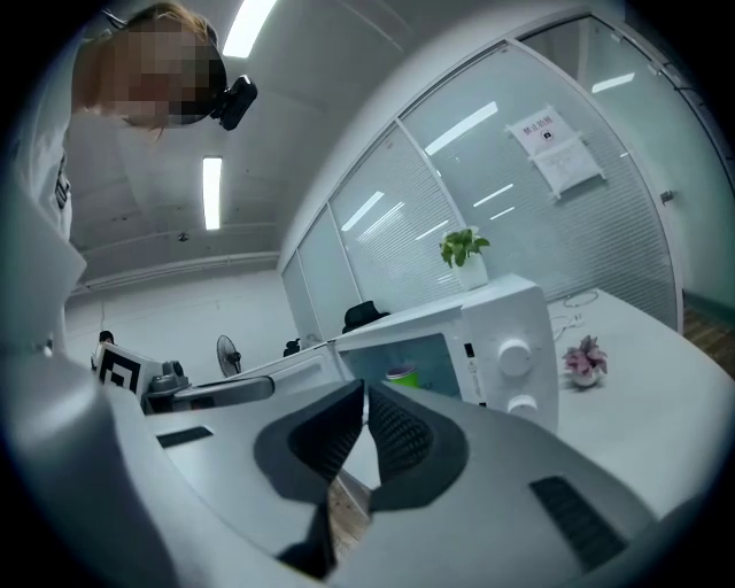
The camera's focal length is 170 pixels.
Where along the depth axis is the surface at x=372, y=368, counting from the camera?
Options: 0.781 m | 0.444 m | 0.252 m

0.444 m

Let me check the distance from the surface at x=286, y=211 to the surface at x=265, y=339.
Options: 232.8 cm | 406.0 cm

232.8 cm

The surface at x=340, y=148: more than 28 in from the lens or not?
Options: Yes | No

Yes

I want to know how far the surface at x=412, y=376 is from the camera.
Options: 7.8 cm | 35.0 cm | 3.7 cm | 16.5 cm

35.0 cm

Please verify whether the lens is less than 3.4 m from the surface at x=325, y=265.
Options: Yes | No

Yes

